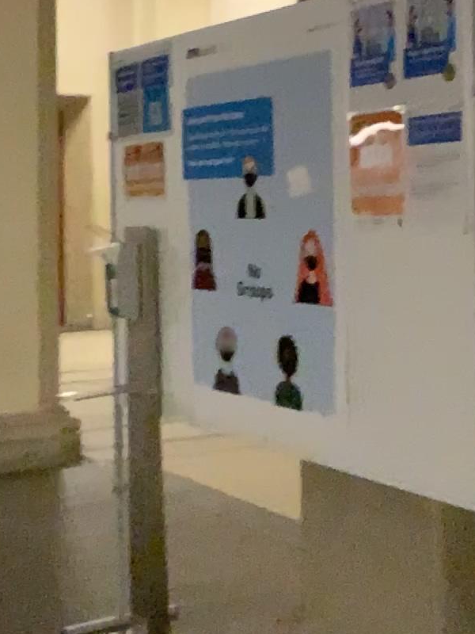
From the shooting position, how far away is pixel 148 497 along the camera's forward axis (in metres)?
4.01

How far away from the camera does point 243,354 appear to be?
3.53 meters

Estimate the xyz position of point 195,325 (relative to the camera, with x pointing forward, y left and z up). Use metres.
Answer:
(3.77, 0.12, -0.02)

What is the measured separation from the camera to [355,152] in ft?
9.70

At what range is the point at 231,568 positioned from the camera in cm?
484

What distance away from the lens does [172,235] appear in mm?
3845

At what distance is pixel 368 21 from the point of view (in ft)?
9.62

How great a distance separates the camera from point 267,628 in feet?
13.8

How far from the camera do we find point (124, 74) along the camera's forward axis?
13.2 ft

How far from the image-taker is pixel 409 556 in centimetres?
306
